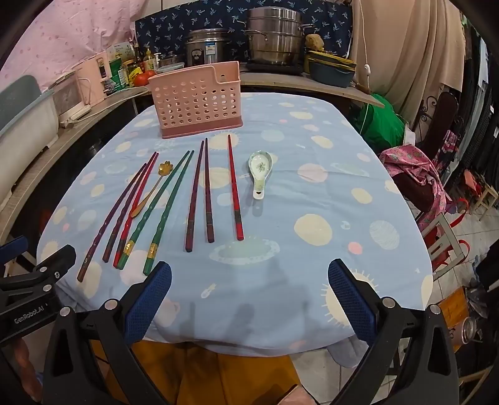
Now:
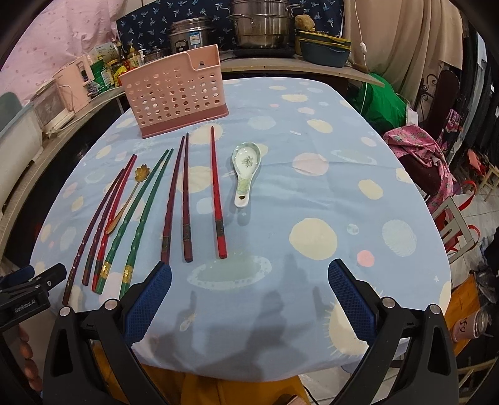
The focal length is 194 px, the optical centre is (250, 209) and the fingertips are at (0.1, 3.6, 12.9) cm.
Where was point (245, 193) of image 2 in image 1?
[260, 189]
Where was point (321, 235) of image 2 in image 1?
[319, 228]
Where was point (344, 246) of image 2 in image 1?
[338, 237]
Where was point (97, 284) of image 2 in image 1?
[119, 260]
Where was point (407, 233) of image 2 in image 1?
[391, 231]
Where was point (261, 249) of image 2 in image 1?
[271, 234]
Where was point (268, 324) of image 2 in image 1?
[276, 293]
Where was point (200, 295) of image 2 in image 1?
[220, 268]
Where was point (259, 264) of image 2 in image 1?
[270, 246]
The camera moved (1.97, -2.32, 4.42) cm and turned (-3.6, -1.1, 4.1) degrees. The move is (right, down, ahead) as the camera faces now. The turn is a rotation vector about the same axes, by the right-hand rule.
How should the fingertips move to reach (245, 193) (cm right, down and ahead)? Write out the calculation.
Same point in image 1: (260, 189)
Lens distortion: small
With the camera's turn undone = (260, 189) rotated by (3.6, 1.1, -4.1) degrees = (262, 176)
Disparity in x = 262 − 245 = 17 px
Pixels from centre = 262 − 250 = 12 px
Depth = (focal length × move right − pixels from centre × move ahead) ÷ disparity = (194 × 1.97 − 12 × 4.42) ÷ 17 = (382.18 − 53.04) ÷ 17 = 329.14 ÷ 17 = 19.4 cm
Right of the camera = (x − centre x) × depth ÷ focal length = (245 − 250) × 19.4 ÷ 194 = -0.5 cm
Down from the camera = (y − centre y) × depth ÷ focal length = (193 − 209) × 19.4 ÷ 194 = -1.6 cm
Offset = (right, down, depth) − fingertips = (-0.5, -1.6, 19.4) − (0.1, 3.6, 12.9) = (-0.6, -5.2, 6.5) cm
Between the fingers? no
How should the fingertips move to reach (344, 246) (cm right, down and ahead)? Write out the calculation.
Same point in image 1: (338, 237)
Lens distortion: large, but it mostly cancels out here
With the camera's turn undone = (338, 237) rotated by (3.6, 1.1, -4.1) degrees = (343, 218)
Disparity in y = 218 − 246 = -28 px
Pixels from centre = 218 − 209 = 9 px
Depth = (focal length × move down − pixels from centre × move ahead) ÷ disparity = (194 × (-2.32) − 9 × 4.42) ÷ (-28) = (-450.08 − 39.78) ÷ (-28) = -489.86 ÷ (-28) = 17.5 cm
Right of the camera ≈ 9.4 cm
Down from the camera ≈ 3.7 cm
Offset = (right, down, depth) − fingertips = (9.4, 3.7, 17.5) − (0.1, 3.6, 12.9) = (9.3, 0.1, 4.6) cm
Between the fingers? no
